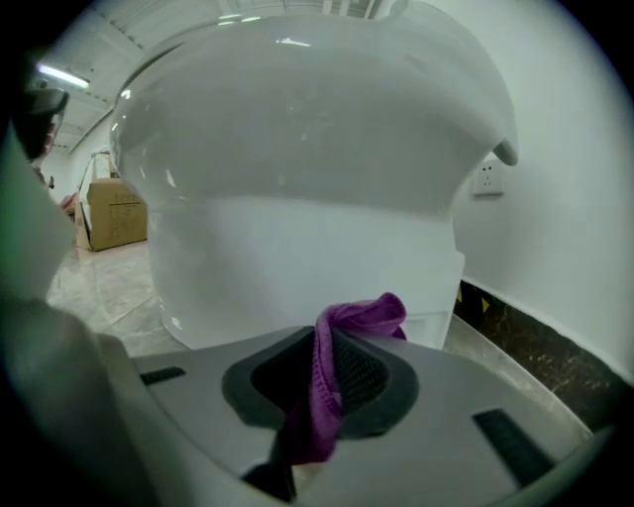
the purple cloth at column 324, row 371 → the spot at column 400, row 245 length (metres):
0.20
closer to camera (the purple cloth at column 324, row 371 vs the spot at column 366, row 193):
purple cloth at column 324, row 371
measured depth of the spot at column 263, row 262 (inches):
9
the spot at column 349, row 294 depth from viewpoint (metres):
0.22
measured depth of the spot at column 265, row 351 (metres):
0.06
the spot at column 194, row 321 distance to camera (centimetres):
22
